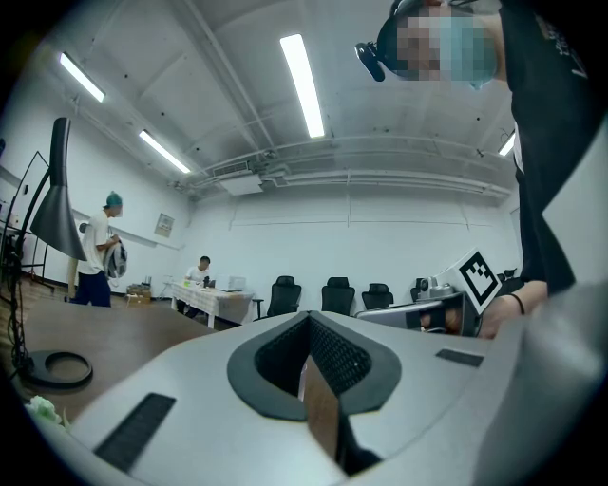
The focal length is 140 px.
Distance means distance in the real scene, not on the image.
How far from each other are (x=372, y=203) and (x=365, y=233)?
24.30 inches

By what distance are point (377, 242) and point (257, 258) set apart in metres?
2.167

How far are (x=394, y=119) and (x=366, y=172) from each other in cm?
124.2

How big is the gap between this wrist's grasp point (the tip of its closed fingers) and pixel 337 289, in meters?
2.130

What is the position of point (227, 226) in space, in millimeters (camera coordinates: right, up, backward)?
(-1796, 339, -3035)

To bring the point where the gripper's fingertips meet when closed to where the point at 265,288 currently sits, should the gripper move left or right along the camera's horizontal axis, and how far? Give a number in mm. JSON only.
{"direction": "left", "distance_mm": 728}

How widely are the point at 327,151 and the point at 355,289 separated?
2.465m

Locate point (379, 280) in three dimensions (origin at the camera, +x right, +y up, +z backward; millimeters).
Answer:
(1163, -626, -2086)

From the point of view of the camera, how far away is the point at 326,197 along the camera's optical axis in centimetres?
271.5

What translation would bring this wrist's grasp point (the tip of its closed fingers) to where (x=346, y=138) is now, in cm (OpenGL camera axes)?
(55.5, 150.2, -160.9)

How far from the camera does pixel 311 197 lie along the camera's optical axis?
278.4 cm

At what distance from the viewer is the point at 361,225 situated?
240.5 centimetres

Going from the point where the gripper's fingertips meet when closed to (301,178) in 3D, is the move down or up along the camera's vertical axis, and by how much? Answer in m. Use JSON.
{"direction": "up", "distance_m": 1.150}

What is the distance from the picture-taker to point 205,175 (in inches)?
110.81

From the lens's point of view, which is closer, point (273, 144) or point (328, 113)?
point (328, 113)

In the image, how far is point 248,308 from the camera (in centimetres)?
236.3

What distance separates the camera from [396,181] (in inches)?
82.22

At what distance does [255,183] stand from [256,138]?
0.876m

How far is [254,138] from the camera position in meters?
2.184

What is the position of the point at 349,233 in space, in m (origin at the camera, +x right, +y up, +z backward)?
(0.743, 0.141, -2.414)

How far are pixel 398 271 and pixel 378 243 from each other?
1.828 feet

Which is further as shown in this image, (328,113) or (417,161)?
(417,161)

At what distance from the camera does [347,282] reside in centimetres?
206.4

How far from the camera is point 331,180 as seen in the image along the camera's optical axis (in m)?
2.299

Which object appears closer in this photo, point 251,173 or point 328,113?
point 328,113
